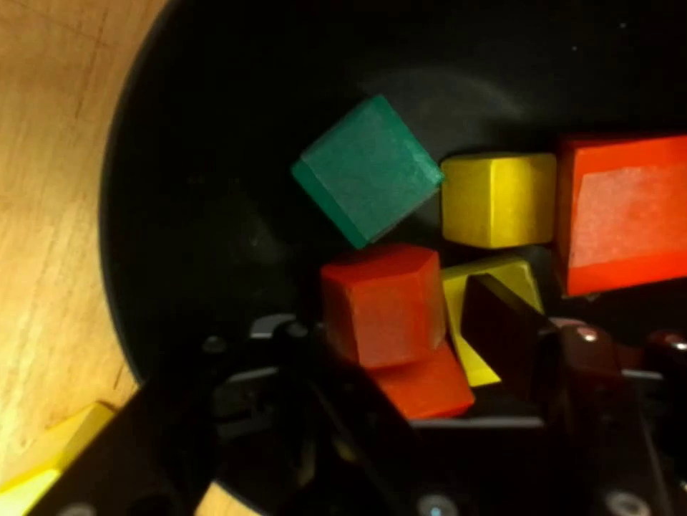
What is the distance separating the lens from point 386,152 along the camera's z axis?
0.488 feet

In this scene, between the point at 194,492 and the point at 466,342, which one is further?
the point at 466,342

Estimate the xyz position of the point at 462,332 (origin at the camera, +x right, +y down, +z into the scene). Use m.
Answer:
(0.039, 0.024, 0.175)

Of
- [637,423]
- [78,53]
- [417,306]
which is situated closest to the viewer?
[637,423]

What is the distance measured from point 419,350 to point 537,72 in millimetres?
92

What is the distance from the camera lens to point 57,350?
0.611 feet

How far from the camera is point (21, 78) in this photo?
162mm

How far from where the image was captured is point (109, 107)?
16.7 cm

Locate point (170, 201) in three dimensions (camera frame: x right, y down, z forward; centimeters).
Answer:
(-4.6, -1.5, 13.8)

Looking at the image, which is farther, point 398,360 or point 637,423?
point 398,360

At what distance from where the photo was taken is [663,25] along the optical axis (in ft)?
0.477

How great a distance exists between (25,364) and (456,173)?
0.548ft

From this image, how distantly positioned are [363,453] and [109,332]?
140mm

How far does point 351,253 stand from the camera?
0.560 ft

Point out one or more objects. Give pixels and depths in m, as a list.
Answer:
- red cube (390, 308): 0.139 m
- green cube (368, 173): 0.149 m
- yellow cube (514, 276): 0.167 m

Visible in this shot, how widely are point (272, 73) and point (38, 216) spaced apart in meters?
0.096

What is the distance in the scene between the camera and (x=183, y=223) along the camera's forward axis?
14.4cm

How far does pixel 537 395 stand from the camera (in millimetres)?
113
